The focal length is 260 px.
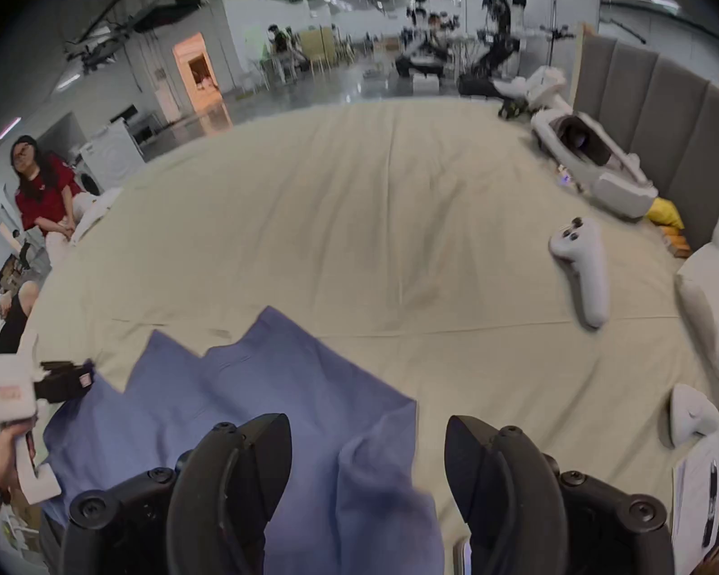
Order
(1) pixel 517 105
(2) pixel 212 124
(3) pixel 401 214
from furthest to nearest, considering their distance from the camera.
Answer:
(2) pixel 212 124 > (1) pixel 517 105 > (3) pixel 401 214

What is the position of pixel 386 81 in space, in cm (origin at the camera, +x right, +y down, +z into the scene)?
(35.1, -307.8, 301.4)

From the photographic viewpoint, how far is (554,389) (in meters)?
0.152

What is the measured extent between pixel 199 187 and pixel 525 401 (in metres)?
0.610

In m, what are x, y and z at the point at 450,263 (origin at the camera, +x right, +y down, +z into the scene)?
(0.087, -0.024, 0.236)

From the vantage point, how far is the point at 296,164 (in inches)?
15.98

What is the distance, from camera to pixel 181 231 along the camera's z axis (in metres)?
0.352

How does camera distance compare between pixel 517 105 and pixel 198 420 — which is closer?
pixel 198 420

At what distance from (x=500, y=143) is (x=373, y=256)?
38.0 centimetres

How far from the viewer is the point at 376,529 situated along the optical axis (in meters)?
0.116

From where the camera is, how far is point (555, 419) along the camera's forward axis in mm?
139

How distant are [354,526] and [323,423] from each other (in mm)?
79

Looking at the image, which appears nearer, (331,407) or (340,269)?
(331,407)

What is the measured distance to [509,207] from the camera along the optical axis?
278mm

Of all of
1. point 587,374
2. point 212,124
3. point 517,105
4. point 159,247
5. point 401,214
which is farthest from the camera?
point 212,124

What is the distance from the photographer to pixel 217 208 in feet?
1.202

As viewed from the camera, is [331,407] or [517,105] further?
[517,105]

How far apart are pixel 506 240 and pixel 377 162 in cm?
23.0

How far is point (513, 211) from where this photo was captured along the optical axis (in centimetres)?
27.2

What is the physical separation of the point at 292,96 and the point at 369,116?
379.9 centimetres

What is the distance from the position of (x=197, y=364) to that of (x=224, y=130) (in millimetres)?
876

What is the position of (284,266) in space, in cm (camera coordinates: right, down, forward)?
(-7.9, -2.3, 26.3)

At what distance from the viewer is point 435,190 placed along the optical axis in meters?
0.310
